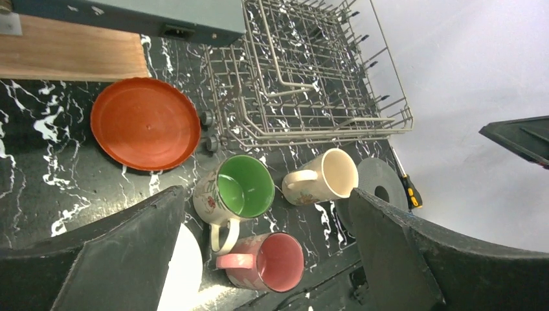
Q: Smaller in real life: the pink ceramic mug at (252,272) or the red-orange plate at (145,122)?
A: pink ceramic mug
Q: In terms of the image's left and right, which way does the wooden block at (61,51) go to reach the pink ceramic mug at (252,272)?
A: right
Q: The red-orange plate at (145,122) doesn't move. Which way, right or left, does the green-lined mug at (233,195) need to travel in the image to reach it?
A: left
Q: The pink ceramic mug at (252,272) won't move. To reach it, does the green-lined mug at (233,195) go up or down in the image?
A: down
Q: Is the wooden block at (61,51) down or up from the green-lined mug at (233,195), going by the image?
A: up
